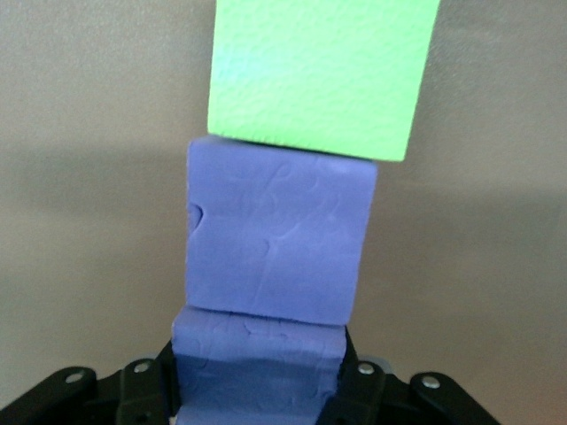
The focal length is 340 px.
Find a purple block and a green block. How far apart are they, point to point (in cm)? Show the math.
Purple block: at (278, 214), depth: about 10.6 cm
Green block: at (314, 74), depth: about 9.9 cm
Offset across the image: about 4.2 cm
Depth offset = 10.6 - 9.9 = 0.7 cm
Straight-line distance = sqrt(offset across the image^2 + depth offset^2) = sqrt(4.2^2 + 0.7^2) = 4.3 cm
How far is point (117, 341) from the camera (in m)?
0.20
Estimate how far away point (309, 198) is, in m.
0.10
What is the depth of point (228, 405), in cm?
12.1
